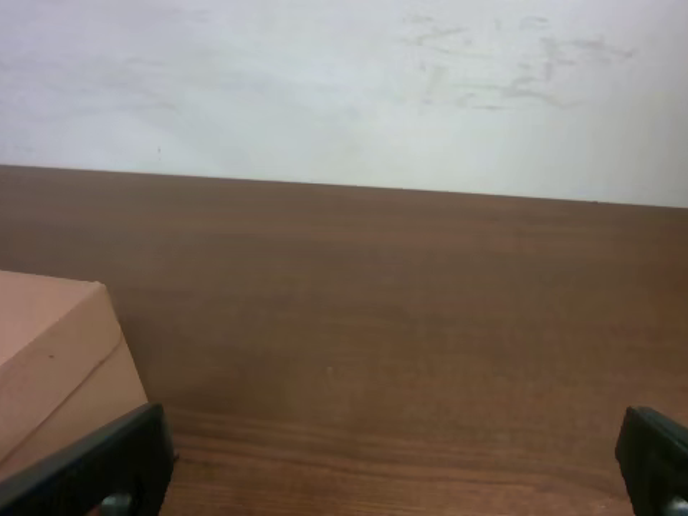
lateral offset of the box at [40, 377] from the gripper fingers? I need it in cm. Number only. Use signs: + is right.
-16.5
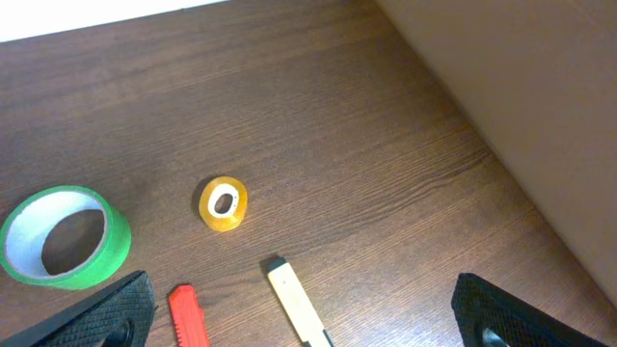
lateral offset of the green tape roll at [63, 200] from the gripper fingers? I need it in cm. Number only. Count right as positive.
-23.8
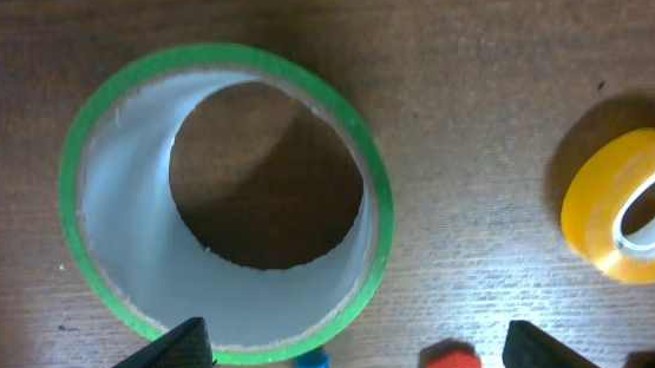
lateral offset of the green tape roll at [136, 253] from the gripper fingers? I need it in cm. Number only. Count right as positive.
-6.9
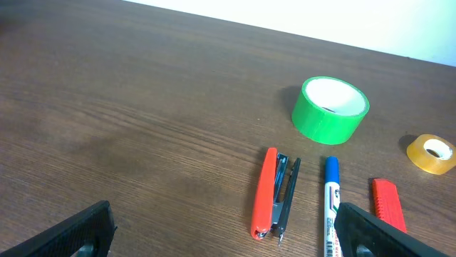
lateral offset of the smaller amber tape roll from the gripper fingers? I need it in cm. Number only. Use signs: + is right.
28.1
